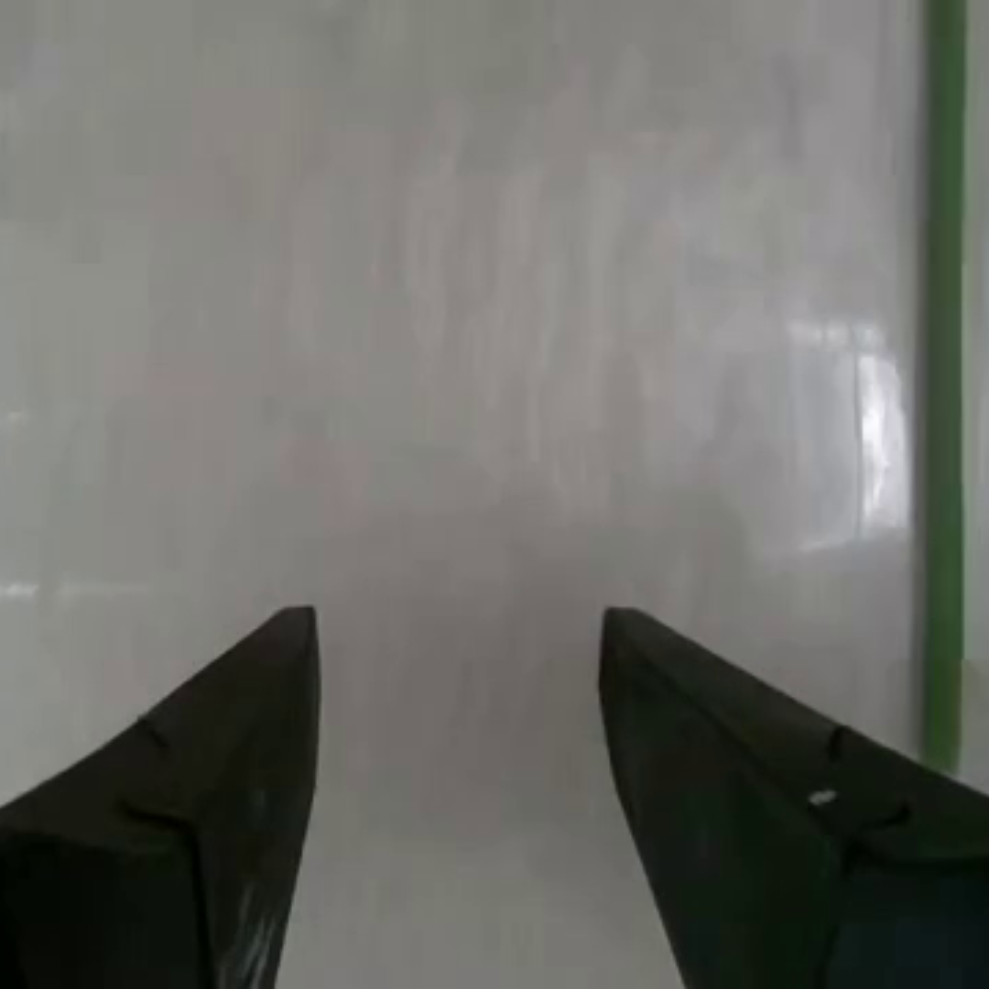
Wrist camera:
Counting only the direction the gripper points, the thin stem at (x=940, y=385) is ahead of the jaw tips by 1 in.
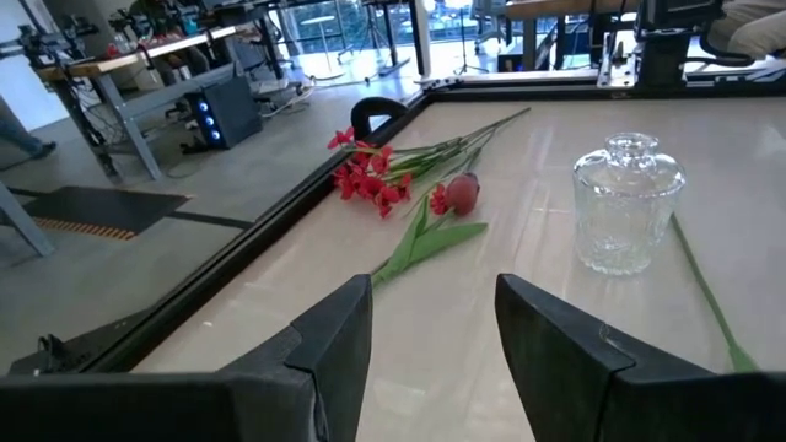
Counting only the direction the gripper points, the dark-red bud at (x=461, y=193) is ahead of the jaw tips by 12 in.
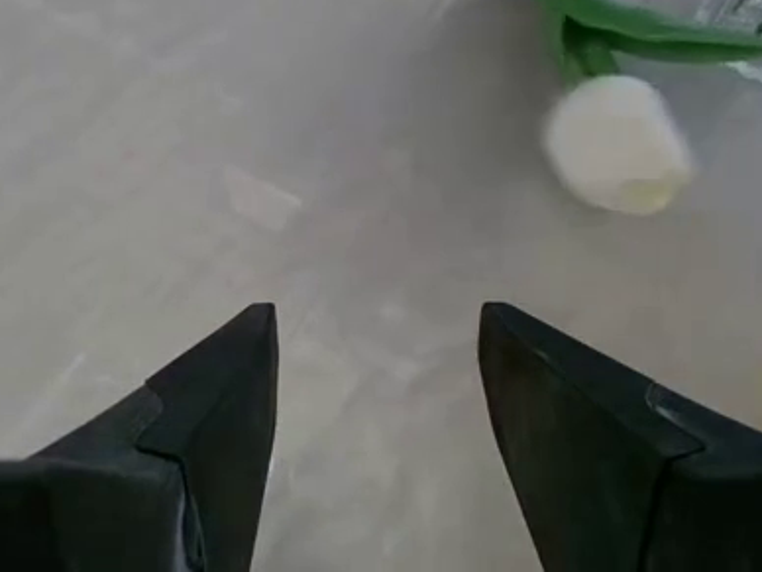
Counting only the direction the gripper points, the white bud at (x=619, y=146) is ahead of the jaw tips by 4 in.
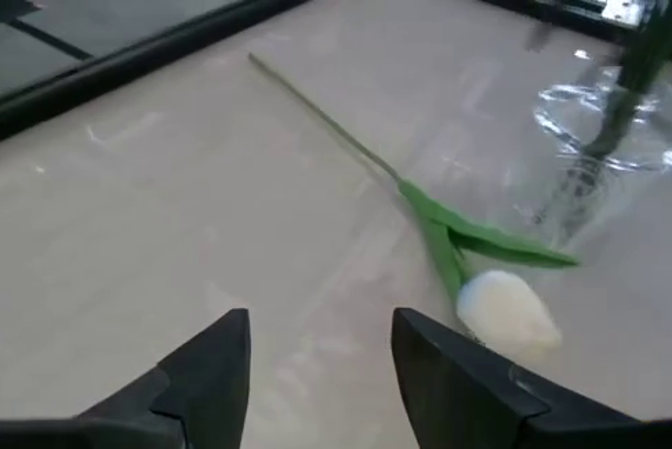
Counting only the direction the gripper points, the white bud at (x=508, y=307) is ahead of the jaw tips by 3 in.
